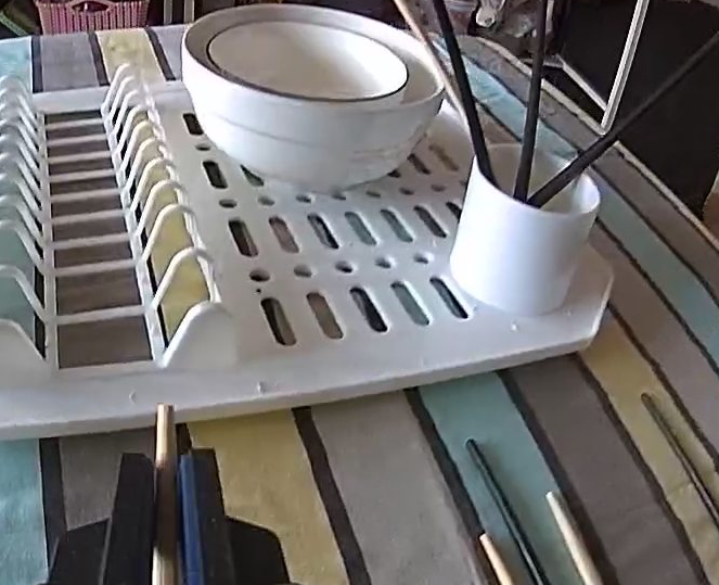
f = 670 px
(1) Calculate the distance from pixel (596,13) to pixel (590,157). Use cm.
Solution: About 153.2 cm
(2) Which is closest to the camera between pixel (415,488) and pixel (472,154)?
Solution: Pixel (415,488)
(3) Can you tell me whether pixel (144,322) or pixel (617,278) is closer to the camera?
Solution: Pixel (144,322)
(4) When you look at this photo, can you tell me which of the two, pixel (596,13) or pixel (590,157), is positioned farther away from the camera that took it?
Solution: Pixel (596,13)
(5) How far apart are pixel (472,154) and pixel (144,322) in real space, point to point? Use cm.
Solution: About 27.1 cm
(6) How far does the camera sit from pixel (632,432)? Use cm.
Solution: About 30.9 cm
